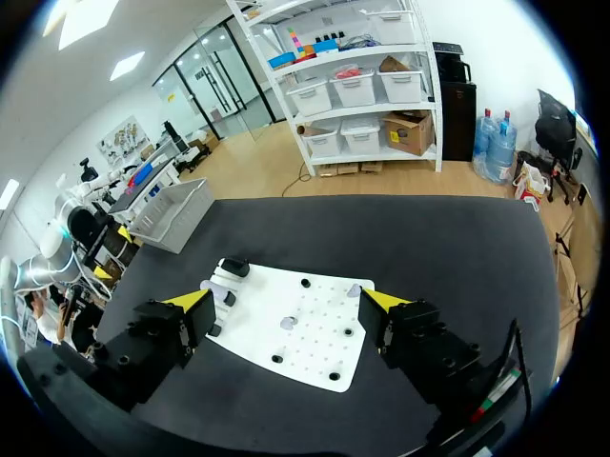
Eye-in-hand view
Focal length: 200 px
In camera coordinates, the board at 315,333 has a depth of 23.6 cm.
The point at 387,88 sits 96.9 cm from the camera.
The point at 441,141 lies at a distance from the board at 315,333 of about 155.1 cm.
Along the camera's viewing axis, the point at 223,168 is 281.9 cm out.
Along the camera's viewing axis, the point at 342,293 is 26.1 cm out.
